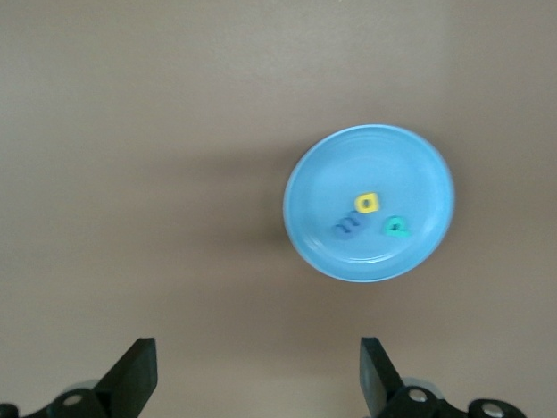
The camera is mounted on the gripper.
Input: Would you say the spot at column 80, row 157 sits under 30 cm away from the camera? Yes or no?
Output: no
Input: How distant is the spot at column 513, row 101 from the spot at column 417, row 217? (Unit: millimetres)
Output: 167 mm
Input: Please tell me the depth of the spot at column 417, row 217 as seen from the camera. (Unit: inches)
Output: 16.8 in
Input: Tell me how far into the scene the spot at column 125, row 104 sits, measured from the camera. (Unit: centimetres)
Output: 41.2 cm
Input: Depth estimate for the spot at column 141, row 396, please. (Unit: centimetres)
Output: 13.3 cm
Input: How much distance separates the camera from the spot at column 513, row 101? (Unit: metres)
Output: 0.389 m
